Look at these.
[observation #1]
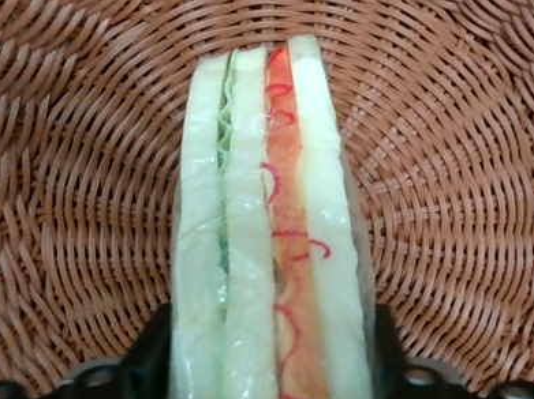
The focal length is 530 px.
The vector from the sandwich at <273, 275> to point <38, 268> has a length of 5.4 inches.
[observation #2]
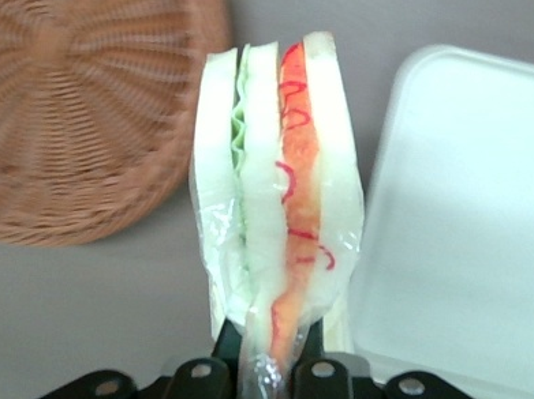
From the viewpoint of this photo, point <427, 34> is 14.5 inches away.
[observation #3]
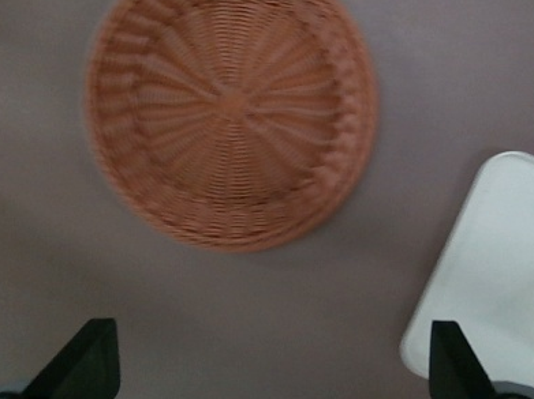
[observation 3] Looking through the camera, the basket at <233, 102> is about 22.1 inches away.
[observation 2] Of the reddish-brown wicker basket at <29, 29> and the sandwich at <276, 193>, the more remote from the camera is the reddish-brown wicker basket.
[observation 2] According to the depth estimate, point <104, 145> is 16.7 inches from the camera.
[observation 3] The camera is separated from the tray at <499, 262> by 21.6 inches.
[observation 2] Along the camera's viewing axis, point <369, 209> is 15.9 inches out.
